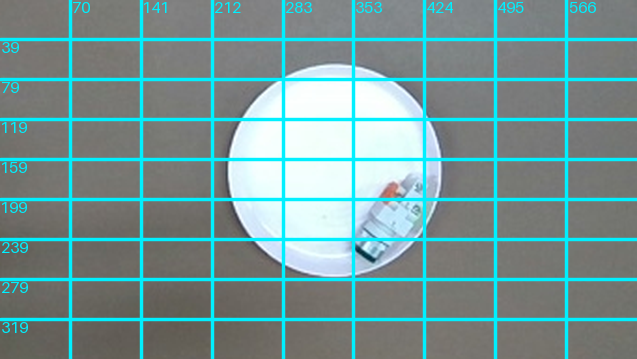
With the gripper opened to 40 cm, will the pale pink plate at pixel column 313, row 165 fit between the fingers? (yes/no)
Yes.
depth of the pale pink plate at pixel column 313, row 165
64.1 cm.
